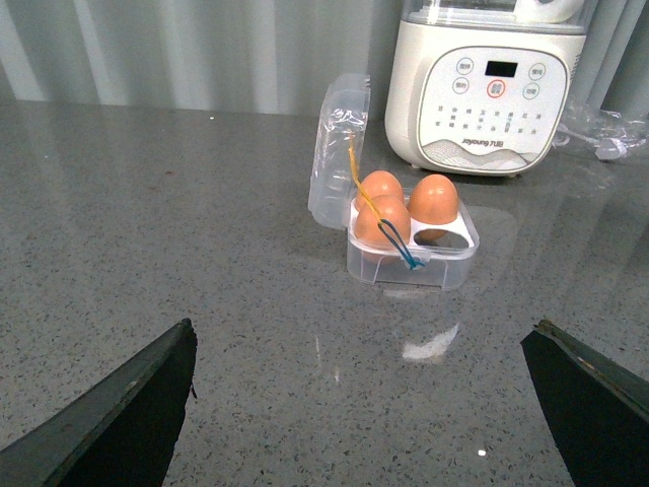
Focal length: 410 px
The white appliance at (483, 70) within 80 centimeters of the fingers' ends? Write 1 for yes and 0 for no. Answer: 1
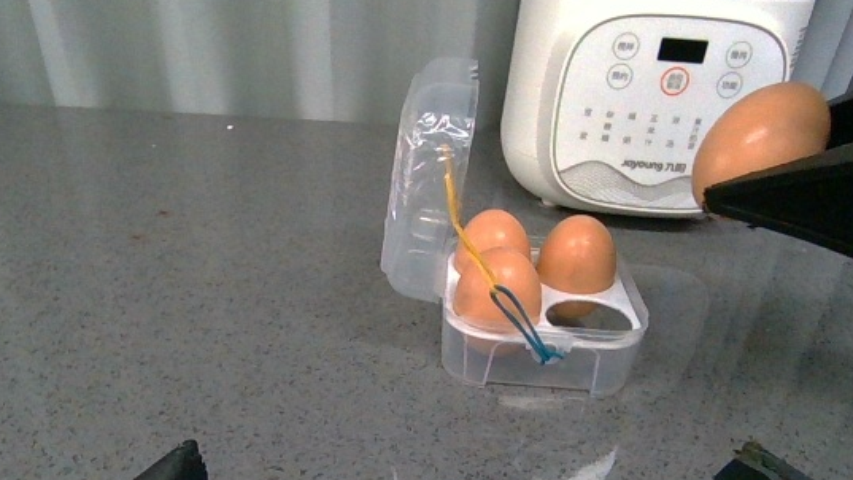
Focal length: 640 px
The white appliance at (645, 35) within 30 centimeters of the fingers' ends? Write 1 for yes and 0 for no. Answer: 0
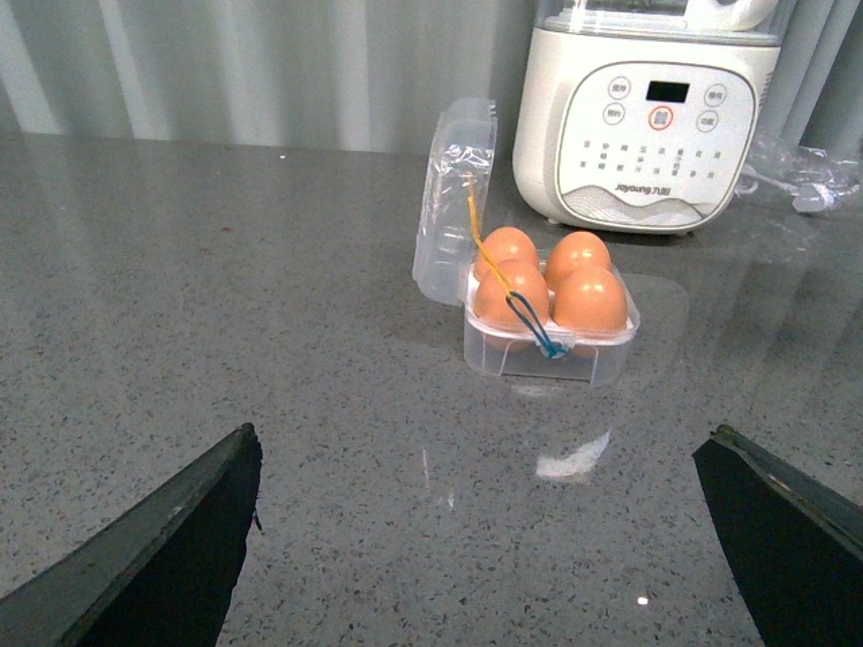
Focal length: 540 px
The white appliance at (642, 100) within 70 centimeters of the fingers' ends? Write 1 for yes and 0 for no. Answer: 1
